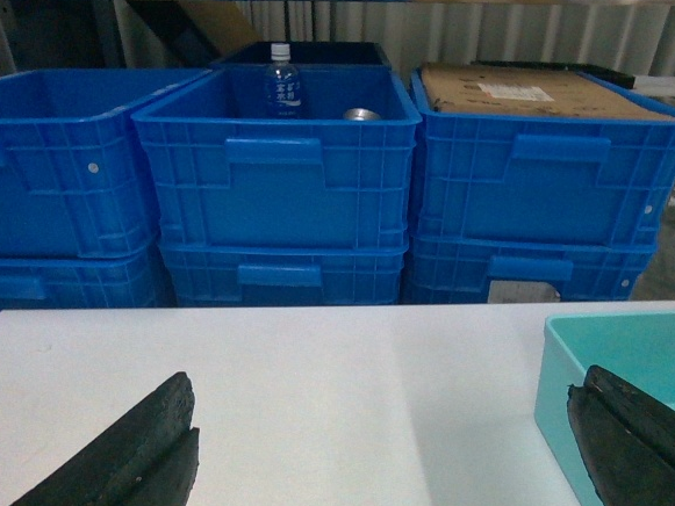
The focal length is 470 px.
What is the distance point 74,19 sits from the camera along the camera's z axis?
1.02 m

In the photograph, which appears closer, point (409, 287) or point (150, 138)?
point (150, 138)

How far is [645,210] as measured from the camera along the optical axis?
1.869 feet

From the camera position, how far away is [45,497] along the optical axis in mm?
65

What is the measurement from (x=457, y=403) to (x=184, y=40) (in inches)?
46.94

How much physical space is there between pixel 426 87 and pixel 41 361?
598 mm

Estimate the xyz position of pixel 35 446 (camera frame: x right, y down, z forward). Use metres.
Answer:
(-0.252, 0.162, 0.390)

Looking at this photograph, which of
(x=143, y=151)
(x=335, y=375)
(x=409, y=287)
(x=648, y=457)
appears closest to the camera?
(x=648, y=457)

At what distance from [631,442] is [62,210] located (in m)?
0.58

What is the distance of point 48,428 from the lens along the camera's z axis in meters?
0.41

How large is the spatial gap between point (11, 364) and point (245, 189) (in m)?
0.30

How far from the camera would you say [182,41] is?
1.25 metres

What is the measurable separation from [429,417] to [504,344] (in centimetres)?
14.2

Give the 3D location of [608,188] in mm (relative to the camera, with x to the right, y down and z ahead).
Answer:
(325, -77, 560)

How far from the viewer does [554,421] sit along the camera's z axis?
36.5 centimetres

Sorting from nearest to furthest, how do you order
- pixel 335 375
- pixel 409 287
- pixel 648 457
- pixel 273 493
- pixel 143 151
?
1. pixel 648 457
2. pixel 273 493
3. pixel 335 375
4. pixel 143 151
5. pixel 409 287

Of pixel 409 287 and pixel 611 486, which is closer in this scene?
pixel 611 486

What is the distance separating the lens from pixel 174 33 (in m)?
1.24

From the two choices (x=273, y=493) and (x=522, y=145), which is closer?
(x=273, y=493)

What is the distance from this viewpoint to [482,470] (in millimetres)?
361

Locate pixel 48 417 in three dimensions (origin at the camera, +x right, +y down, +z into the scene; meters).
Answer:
(-0.258, 0.147, 0.418)

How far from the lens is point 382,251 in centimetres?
57.9
